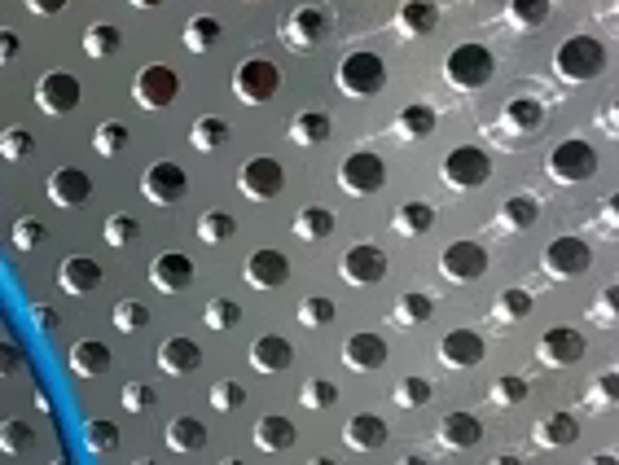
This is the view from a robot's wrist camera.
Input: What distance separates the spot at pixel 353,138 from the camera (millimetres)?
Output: 272mm
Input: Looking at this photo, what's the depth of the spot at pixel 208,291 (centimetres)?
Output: 28.5cm
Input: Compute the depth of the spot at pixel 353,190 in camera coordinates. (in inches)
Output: 10.9in
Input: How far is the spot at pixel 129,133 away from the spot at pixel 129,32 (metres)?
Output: 0.021m
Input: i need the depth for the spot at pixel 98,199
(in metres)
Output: 0.277m
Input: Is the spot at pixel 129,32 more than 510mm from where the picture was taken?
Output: nope
